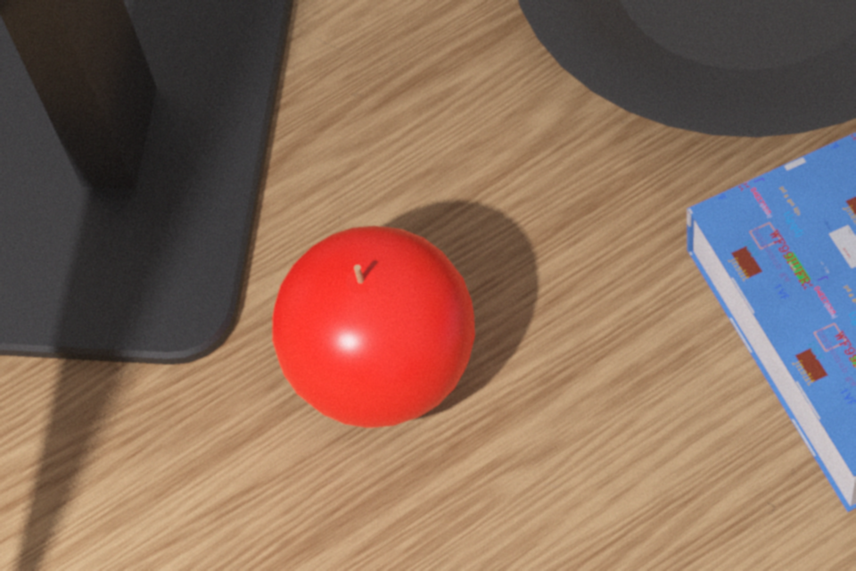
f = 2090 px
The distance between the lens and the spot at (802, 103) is 91.2 centimeters.
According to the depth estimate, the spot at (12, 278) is 91.7 centimeters from the camera.
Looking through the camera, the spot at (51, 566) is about 85.9 centimeters away.
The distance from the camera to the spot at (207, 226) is 92.0 centimeters.
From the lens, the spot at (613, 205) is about 91.4 centimeters away.
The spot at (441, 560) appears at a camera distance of 84.1 centimeters.
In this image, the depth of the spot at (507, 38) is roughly 96.4 centimeters.
